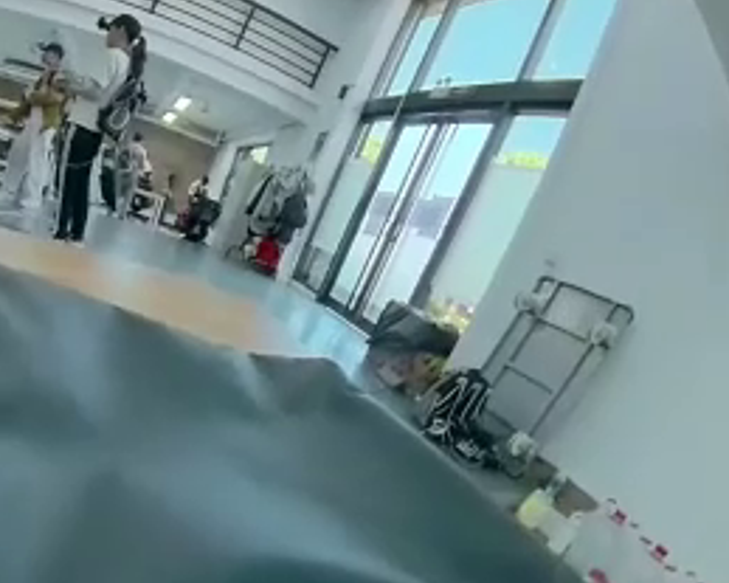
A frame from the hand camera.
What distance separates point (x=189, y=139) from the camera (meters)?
Somewhere near 7.235 meters.
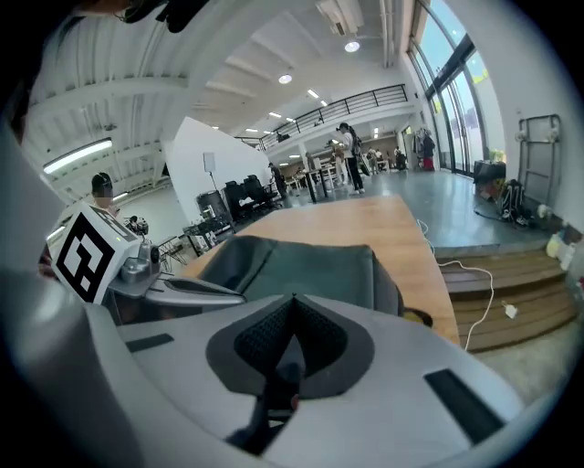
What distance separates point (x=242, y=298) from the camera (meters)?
Somewhere near 0.141 meters.
